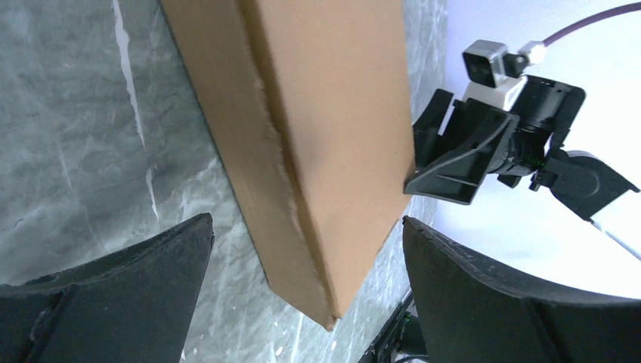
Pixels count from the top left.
distance from camera to the box at (325, 136) in cm? Round it.
19

Quick one: depth of the spot at pixel (271, 55) in cm? Round it.
15

depth of the spot at pixel (219, 174)
I need it in cm. Round it.
21

Distance, the box at (325, 136) to the spot at pixel (219, 174) in cm? Round it.
7

Is the spot at pixel (84, 296) out past 3 cm from the camera? Reply YES or NO.
YES

Distance of the spot at pixel (271, 55) relative to the spot at pixel (184, 116) in cm? Round it.
7

What's the z-distance of the spot at pixel (215, 271) from the camera in cm? Round it.
22

Camera distance of the spot at pixel (184, 116) in cm? Round it.
19

